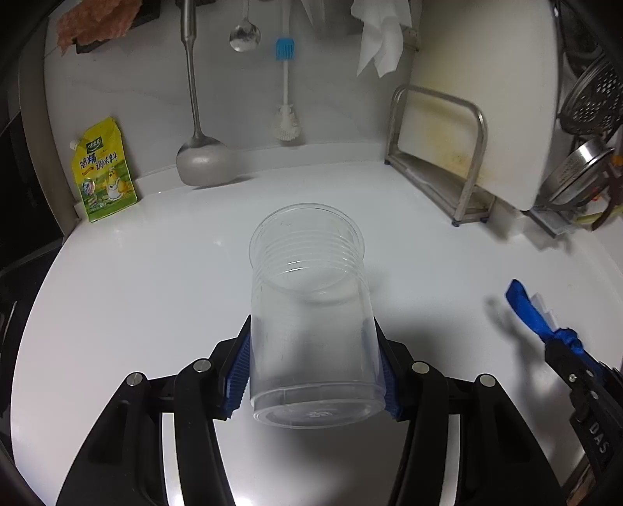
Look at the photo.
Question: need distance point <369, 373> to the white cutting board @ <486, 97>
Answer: 327 mm

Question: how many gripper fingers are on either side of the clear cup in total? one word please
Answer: two

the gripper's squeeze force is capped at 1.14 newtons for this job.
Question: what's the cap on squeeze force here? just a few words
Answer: 1.14 newtons

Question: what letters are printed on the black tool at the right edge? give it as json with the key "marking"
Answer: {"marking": "DAS"}

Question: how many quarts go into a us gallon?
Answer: there are four quarts in a us gallon.

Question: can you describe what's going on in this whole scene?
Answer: a black gripper is holding a clear plastic cup over a white kitchen counter. a yellow packet and a metal ladle are at the back against the wall, and a white cutting board stands by a metal rack on the right. part of another black tool with a blue ribbon tied on it pokes in from the right edge.

